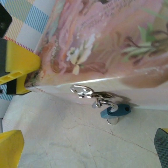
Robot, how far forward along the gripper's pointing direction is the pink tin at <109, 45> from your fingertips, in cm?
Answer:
approximately 1.5 cm
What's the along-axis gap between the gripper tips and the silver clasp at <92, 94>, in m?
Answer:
approximately 0.022 m
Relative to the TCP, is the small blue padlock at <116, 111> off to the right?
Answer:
yes
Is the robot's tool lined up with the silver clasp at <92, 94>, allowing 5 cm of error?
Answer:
yes
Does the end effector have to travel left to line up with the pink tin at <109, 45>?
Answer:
no
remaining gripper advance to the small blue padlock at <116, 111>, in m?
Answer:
approximately 0.038 m
